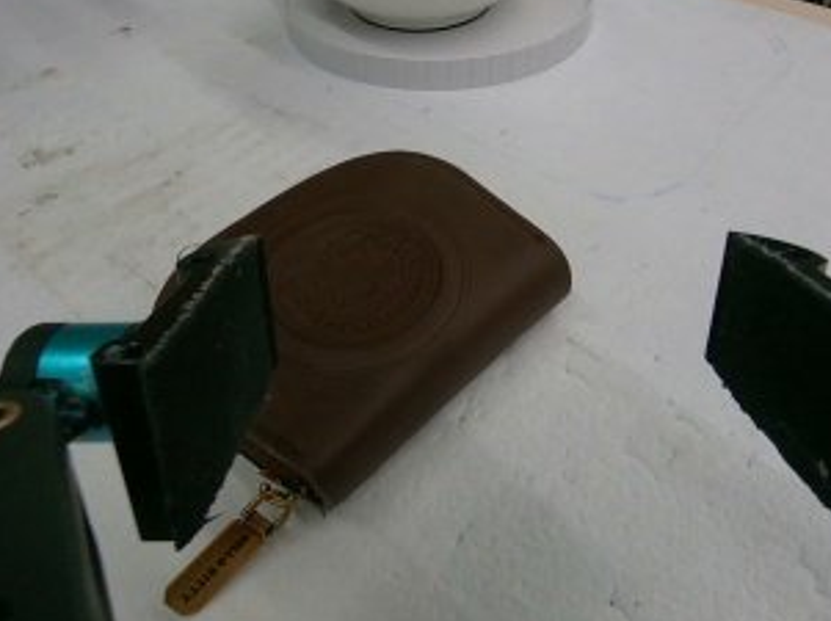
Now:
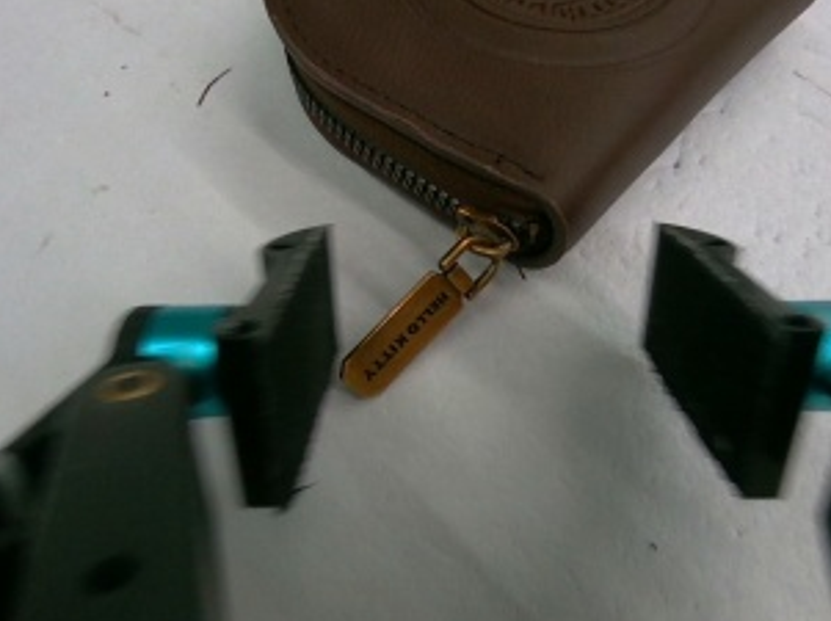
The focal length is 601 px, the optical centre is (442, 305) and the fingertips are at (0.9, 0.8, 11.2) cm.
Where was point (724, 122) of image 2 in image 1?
[505, 382]
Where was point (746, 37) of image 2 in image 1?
[505, 325]
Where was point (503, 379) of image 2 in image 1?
[292, 600]
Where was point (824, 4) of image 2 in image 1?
[600, 281]
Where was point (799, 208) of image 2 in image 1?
[551, 453]
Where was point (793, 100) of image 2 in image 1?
[563, 361]
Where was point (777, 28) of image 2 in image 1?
[539, 313]
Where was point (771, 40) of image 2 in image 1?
[539, 319]
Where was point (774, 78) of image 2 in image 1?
[550, 344]
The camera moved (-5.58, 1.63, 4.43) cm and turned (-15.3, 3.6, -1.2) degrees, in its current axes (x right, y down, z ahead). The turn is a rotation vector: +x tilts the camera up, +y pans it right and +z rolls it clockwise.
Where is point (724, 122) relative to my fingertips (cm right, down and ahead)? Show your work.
In image 1: (505, 382)
Lens distortion: small
Without the rotation = (505, 382) rotated by (15.3, -3.6, 1.2) degrees = (467, 221)
Disparity in x = 467 − 724 = -257 px
Pixels from centre = 467 − 442 = 25 px
Depth = (focal length × move right − pixels from centre × move ahead) ÷ disparity = (601 × (-5.58) − 25 × 4.43) ÷ (-257) = (-3353.58 − 110.75) ÷ (-257) = -3464.33 ÷ (-257) = 13.5 cm
Right of the camera = (x − centre x) × depth ÷ focal length = (724 − 442) × 13.5 ÷ 601 = 6.3 cm
Down from the camera = (y − centre y) × depth ÷ focal length = (122 − 305) × 13.5 ÷ 601 = -4.1 cm
Offset = (right, down, depth) − fingertips = (6.3, -4.1, 13.5) − (0.9, 0.8, 11.2) = (5.4, -4.9, 2.3) cm
Would the fingertips close on that exact spot? no
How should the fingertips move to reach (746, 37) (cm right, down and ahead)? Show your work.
In image 1: (505, 325)
Lens distortion: small
Without the rotation = (505, 325) rotated by (15.3, -3.6, 1.2) degrees = (469, 163)
Disparity in x = 469 − 746 = -277 px
Pixels from centre = 469 − 442 = 27 px
Depth = (focal length × move right − pixels from centre × move ahead) ÷ disparity = (601 × (-5.58) − 27 × 4.43) ÷ (-277) = (-3353.58 − 119.61) ÷ (-277) = -3473.19 ÷ (-277) = 12.5 cm
Right of the camera = (x − centre x) × depth ÷ focal length = (746 − 442) × 12.5 ÷ 601 = 6.3 cm
Down from the camera = (y − centre y) × depth ÷ focal length = (37 − 305) × 12.5 ÷ 601 = -5.6 cm
Offset = (right, down, depth) − fingertips = (6.3, -5.6, 12.5) − (0.9, 0.8, 11.2) = (5.4, -6.4, 1.3) cm
Would the fingertips close on that exact spot? no
